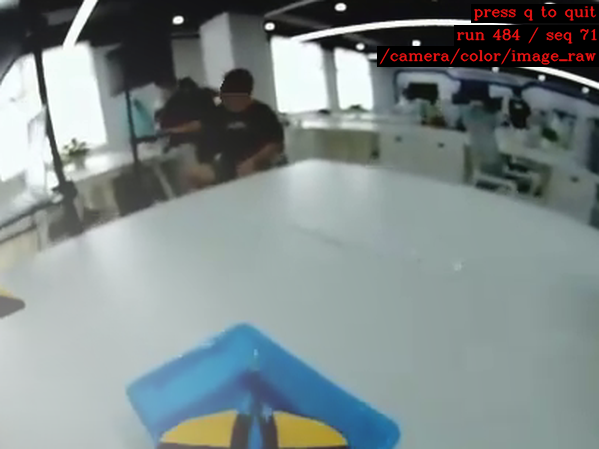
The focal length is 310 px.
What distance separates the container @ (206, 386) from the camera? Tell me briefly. 0.24 m from the camera.
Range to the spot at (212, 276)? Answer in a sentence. It's 0.44 m away.
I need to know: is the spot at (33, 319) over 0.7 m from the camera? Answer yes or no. No
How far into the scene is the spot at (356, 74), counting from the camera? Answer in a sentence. It's 5.73 m away.
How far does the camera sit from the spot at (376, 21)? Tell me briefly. Estimated at 4.15 m.
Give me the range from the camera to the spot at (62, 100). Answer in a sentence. I'd say 2.88 m.
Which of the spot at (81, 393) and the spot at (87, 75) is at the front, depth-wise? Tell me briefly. the spot at (81, 393)
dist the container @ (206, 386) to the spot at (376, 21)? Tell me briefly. Roughly 5.40 m in a straight line.
